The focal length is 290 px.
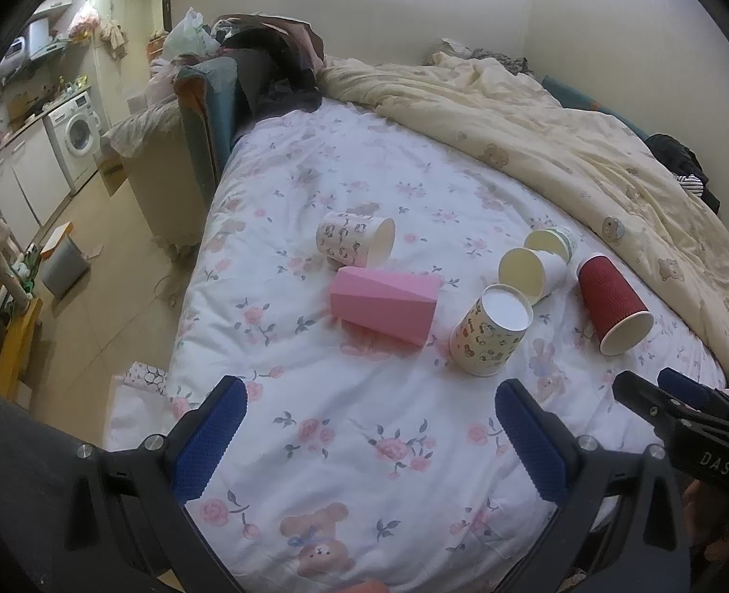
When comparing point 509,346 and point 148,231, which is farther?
point 148,231

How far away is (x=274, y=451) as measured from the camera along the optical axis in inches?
7.48

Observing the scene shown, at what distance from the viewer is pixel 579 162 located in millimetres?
509

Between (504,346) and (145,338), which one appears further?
(145,338)

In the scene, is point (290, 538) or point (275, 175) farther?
point (275, 175)

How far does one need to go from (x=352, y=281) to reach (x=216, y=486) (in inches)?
8.15

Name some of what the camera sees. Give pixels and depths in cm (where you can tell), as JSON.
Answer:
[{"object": "cream bear-print duvet", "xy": [559, 143]}, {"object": "pink faceted cup", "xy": [383, 305], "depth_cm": 25.5}, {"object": "plain white cup", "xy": [533, 274], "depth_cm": 29.1}, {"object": "floral bed sheet", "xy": [349, 433], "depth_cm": 22.0}, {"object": "yellow patterned cup", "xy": [490, 338], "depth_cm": 23.3}, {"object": "washing machine", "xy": [78, 131]}]

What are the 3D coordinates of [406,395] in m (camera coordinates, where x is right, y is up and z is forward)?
(0.036, -0.087, 0.246)

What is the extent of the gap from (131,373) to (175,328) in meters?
0.293

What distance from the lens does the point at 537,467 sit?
0.213 feet

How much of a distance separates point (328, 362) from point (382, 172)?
1.211ft

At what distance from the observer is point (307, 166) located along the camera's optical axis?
476mm

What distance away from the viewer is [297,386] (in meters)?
0.239

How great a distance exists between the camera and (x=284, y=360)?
10.16 inches

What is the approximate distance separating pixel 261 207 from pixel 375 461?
34.4cm

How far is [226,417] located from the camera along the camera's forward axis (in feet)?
0.284

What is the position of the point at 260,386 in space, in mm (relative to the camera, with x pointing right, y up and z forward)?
(-91, -78, 236)

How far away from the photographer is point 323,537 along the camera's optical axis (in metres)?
0.158
